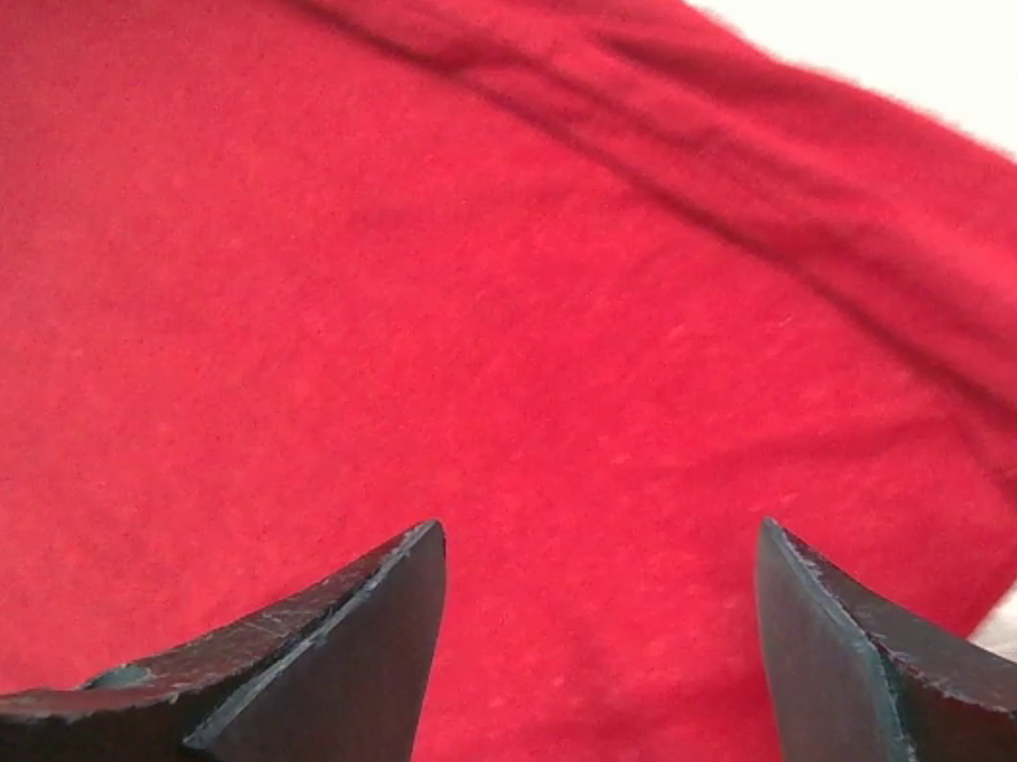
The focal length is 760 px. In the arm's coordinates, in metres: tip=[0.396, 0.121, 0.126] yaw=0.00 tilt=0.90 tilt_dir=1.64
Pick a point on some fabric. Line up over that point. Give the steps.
Fabric: at (583, 282)
Going straight down, the gripper lands at: (639, 508)
Gap right in the image ≈ -0.019 m
Gap up in the image ≈ 0.078 m
Image right, in the arm's axes = (cos(yaw), sin(yaw)) = (cos(0.00), sin(0.00)) = (1.000, 0.000)
Image up, in the arm's axes = (-sin(yaw), cos(yaw)) = (0.000, 1.000)
Move = gap right * image right + gap up * image up = -0.019 * (1.000, 0.000) + 0.078 * (0.000, 1.000) = (-0.019, 0.078) m
New position = tip + move = (0.396, 0.121) + (-0.019, 0.078) = (0.377, 0.199) m
Length of the move = sqrt((-0.019)^2 + 0.078^2) = 0.080 m
Already lined up (within 0.02 m)? 0.080 >= 0.02, so no
